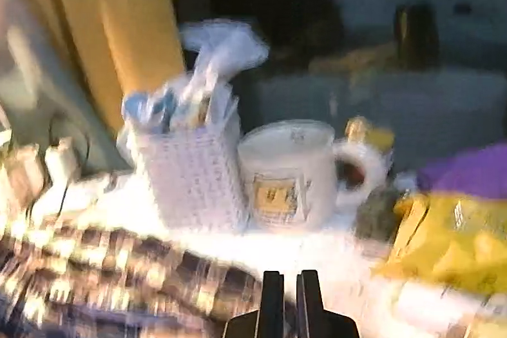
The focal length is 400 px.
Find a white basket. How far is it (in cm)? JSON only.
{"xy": [190, 169], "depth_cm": 36.4}
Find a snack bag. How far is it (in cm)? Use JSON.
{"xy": [466, 242], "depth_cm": 24.9}
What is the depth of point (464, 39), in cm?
48.9
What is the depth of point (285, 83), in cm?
52.4
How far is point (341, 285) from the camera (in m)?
0.312
